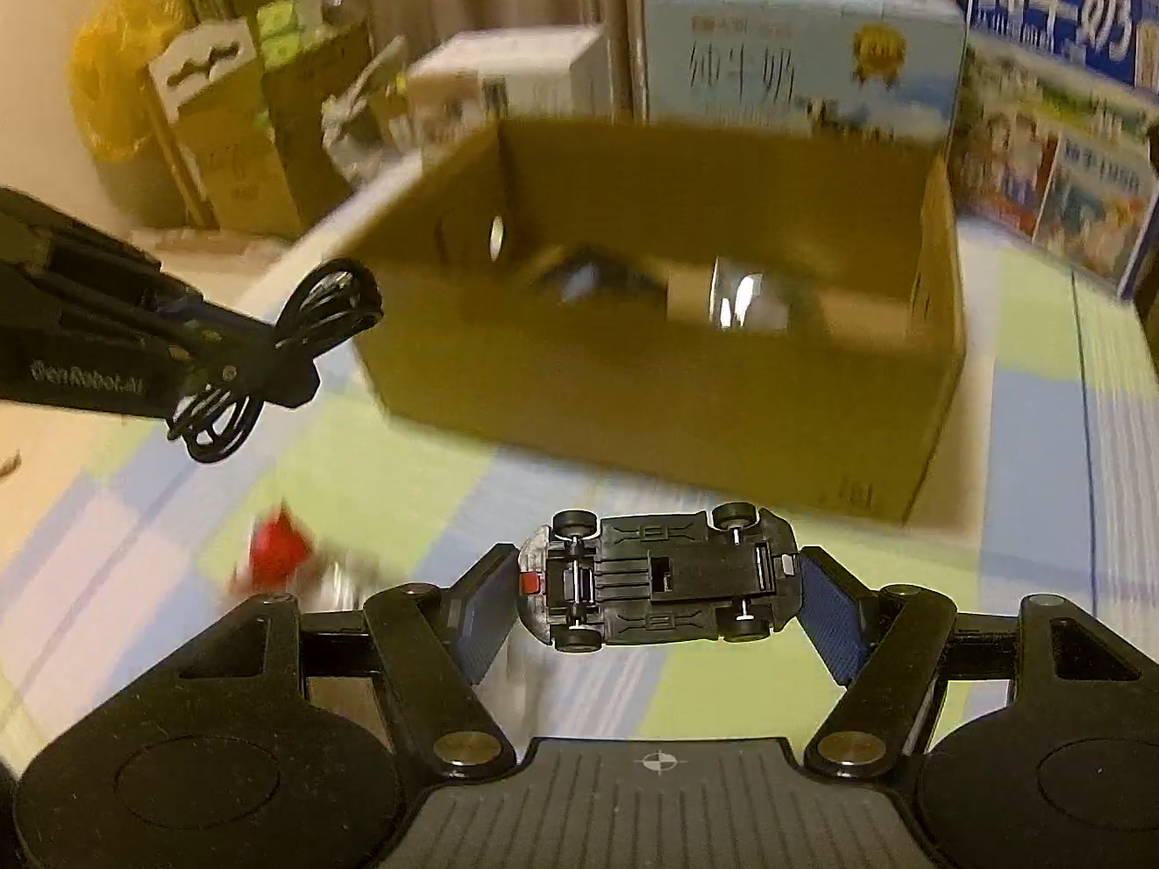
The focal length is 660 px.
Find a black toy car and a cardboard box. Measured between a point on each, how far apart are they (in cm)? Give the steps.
Black toy car: at (677, 577), depth ≈ 13.1 cm
Cardboard box: at (555, 70), depth ≈ 53.8 cm
Gap in the image plane ≈ 35.2 cm
Depth gap = 53.8 − 13.1 = 40.7 cm
Distance = √(gap in the image plane² + depth gap²) = √(35.2² + 40.7²) = 53.8 cm
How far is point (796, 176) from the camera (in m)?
0.43
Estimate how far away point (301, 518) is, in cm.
35.6
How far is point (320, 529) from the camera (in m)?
0.35
